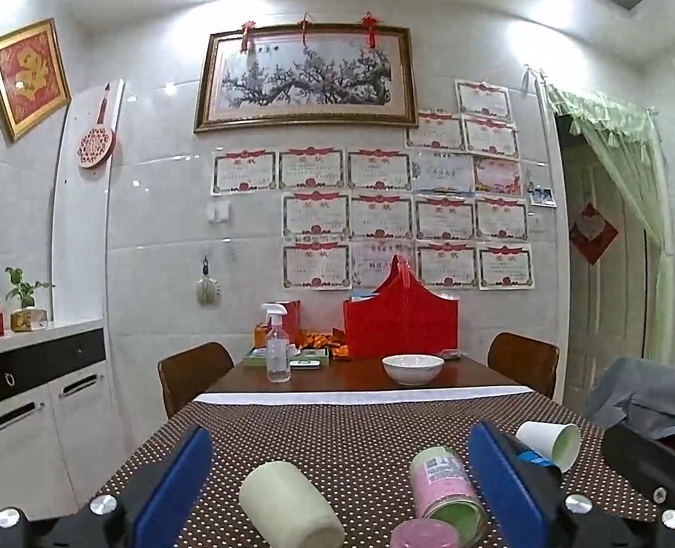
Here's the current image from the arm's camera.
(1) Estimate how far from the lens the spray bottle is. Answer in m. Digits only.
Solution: 1.004
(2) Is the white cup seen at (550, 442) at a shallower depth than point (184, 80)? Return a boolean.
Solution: true
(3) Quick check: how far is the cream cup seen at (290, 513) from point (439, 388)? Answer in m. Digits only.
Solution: 0.670
